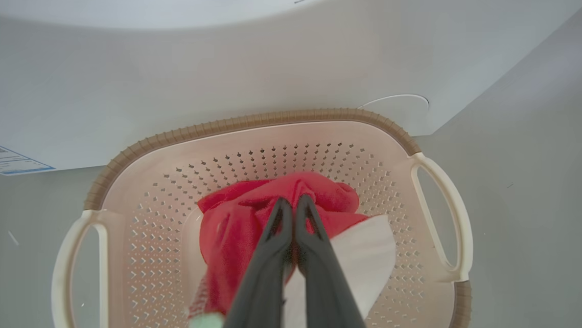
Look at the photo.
(1) Which is further into the scene, the point at <34, 36> or the point at <27, 288>?
Solution: point at <27, 288>
(2) If I'm looking through this camera, how far away is the point at <394, 89> (centimeters)?
Solution: 27.9
(3) Distance between the point at <34, 36> and the point at <351, 30> please
In centimeters, please.
Solution: 21.7
(4) What's the straight distance from the point at <98, 109> over to the point at <171, 113> (centimeters)?
Solution: 6.3
(5) The point at <98, 109> closer than the point at <351, 30>? True or false?
Solution: false
(6) how far away is the point at <101, 126> from the camera in this shot
In centimeters, please.
Solution: 26.4
(7) How far is the point at <101, 126> from the point at <27, 288> (centimeters)?
Solution: 23.2
(8) How far is the point at <171, 113> from where the picture was taken (centimeters)?
Solution: 26.1
